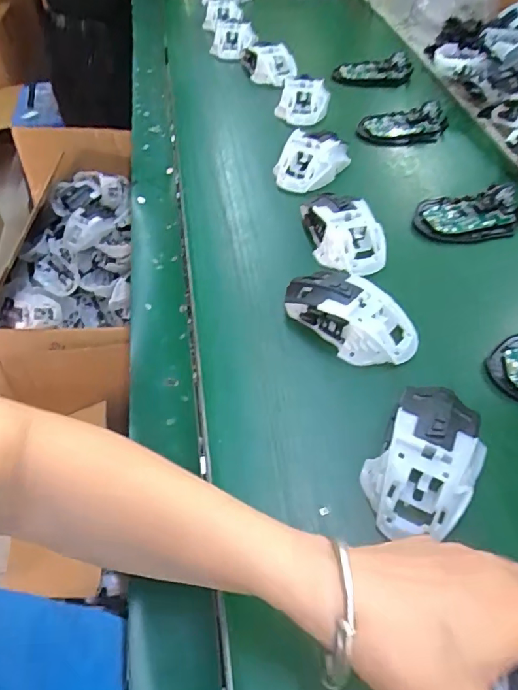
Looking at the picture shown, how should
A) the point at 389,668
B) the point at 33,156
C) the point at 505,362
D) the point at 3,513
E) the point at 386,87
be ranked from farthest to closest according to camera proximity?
the point at 33,156, the point at 386,87, the point at 505,362, the point at 3,513, the point at 389,668

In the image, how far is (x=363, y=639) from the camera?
204 millimetres

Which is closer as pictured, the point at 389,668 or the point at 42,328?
the point at 389,668

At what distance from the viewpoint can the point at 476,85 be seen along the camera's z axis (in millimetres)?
660

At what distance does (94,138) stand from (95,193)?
0.111m

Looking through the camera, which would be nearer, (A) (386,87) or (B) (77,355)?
(A) (386,87)

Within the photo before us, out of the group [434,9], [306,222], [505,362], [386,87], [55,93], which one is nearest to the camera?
[505,362]

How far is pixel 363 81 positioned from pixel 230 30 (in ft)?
0.729

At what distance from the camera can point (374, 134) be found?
63.1cm

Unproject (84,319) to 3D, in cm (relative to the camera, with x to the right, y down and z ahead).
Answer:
(-33.8, -4.9, 96.0)

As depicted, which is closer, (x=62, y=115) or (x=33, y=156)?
(x=33, y=156)

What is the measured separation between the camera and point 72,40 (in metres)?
1.099

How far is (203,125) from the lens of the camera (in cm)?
66.1

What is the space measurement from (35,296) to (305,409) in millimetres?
674

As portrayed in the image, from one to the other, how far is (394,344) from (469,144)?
0.374m

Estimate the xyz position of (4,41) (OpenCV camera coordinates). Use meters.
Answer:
(-1.005, -1.201, 1.964)

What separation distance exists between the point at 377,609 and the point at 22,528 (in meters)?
0.203

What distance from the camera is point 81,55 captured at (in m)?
1.119

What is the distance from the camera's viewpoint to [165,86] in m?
0.750

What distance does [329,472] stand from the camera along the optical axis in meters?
0.347

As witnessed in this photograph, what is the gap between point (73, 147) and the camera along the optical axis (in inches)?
39.96

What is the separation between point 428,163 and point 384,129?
77 millimetres

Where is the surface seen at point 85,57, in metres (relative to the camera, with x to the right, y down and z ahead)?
(-0.389, -0.643, 1.115)
